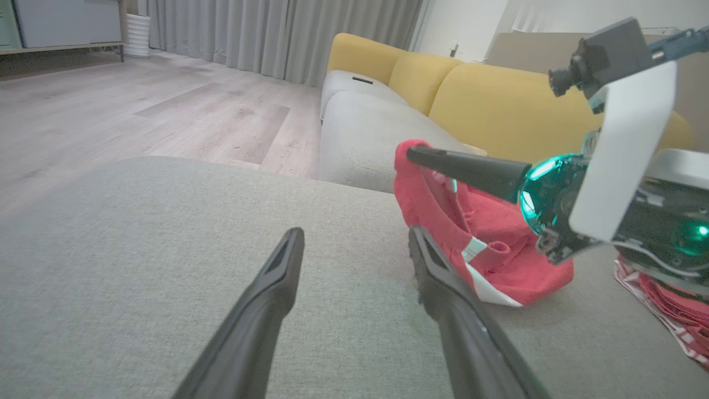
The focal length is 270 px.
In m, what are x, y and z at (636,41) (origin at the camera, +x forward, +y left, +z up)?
(0.133, -0.150, 0.091)

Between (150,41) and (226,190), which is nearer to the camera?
(226,190)

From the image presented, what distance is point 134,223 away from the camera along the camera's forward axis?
26.7cm

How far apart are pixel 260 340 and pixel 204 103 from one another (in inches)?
85.38

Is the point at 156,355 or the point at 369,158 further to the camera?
the point at 369,158

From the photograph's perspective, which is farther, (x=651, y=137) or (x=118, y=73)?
(x=118, y=73)

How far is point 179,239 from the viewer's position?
260 millimetres

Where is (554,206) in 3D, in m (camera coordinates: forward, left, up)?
(0.148, -0.111, 0.003)

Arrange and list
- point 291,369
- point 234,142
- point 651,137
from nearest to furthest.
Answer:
point 651,137 → point 291,369 → point 234,142

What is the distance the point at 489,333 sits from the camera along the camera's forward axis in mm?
63

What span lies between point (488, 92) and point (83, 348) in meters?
1.345

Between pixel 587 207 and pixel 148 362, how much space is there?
0.263 metres

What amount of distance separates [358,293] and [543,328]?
19.6cm

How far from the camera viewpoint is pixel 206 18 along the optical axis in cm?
299.5

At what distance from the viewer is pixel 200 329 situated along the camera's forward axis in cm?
19.3

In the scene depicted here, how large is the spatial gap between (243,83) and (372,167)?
2567 mm

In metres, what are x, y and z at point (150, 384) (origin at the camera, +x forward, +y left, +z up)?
(0.159, 0.125, -0.106)

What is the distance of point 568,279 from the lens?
0.910 feet

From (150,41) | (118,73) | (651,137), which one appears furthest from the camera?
(150,41)

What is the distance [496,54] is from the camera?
5.317ft

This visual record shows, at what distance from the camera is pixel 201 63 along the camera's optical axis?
299.8 centimetres

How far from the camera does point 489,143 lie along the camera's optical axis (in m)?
1.039

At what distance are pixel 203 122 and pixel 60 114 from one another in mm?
611
